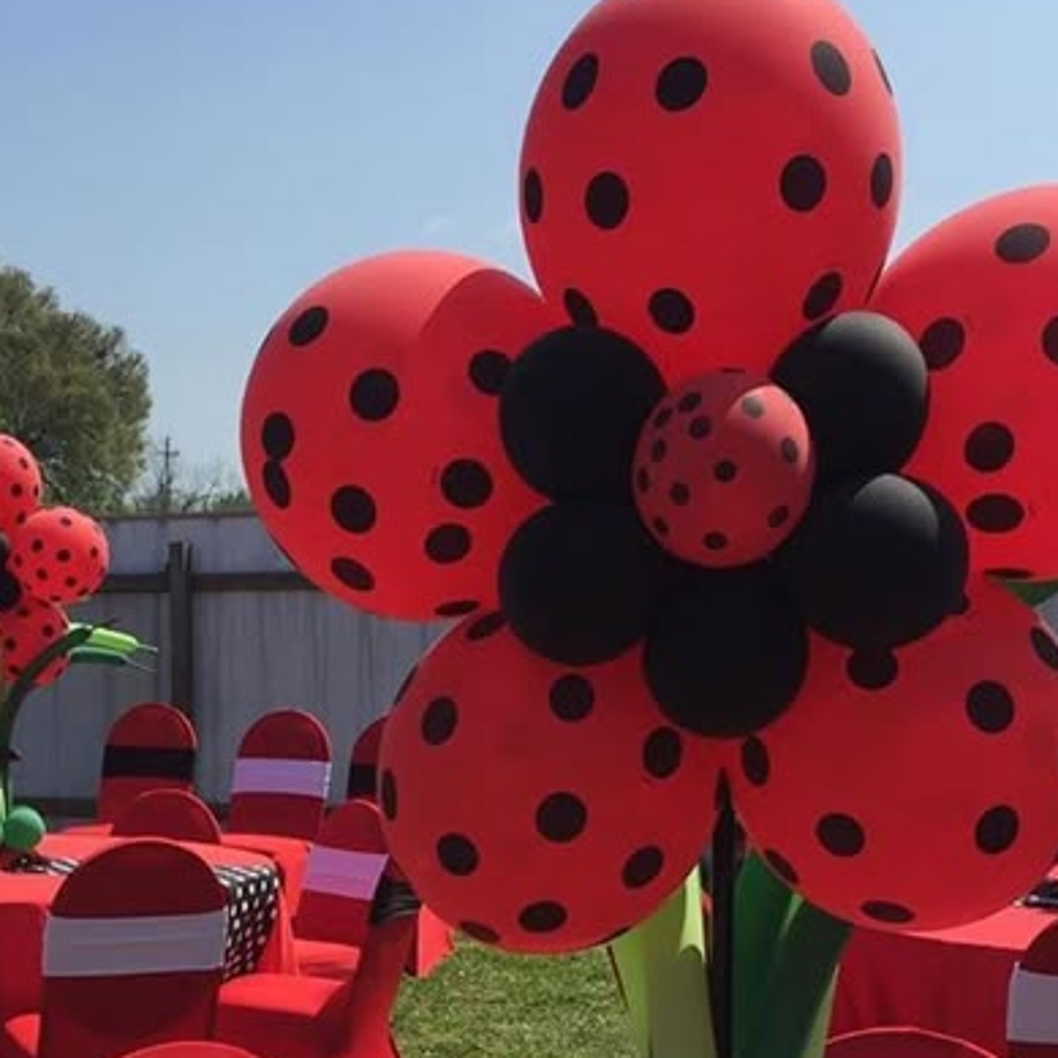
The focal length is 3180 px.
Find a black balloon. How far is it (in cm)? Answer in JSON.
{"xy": [877, 561], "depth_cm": 211.1}
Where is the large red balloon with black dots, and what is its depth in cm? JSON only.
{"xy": [711, 161], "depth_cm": 213.5}
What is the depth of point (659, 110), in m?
2.15
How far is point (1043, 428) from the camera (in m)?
2.15
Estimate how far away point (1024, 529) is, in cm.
219.8
